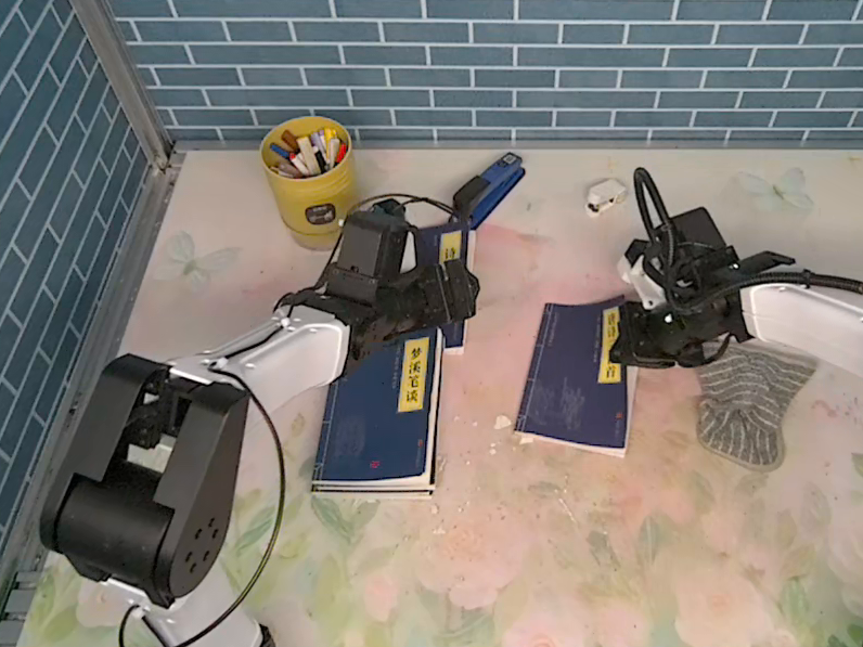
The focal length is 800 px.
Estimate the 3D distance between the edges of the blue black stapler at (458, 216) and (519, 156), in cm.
13.6
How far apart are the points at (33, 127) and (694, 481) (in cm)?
88.0
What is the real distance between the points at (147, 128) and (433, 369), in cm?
63.0
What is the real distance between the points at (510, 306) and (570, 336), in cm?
9.3
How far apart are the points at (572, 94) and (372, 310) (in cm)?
58.2
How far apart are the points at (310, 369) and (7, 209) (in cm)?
49.2
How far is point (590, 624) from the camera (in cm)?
81.0
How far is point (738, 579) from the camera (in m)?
0.839
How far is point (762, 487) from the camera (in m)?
0.897
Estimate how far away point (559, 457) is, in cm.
91.9
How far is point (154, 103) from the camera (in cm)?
120.3
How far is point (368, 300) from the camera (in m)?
0.748
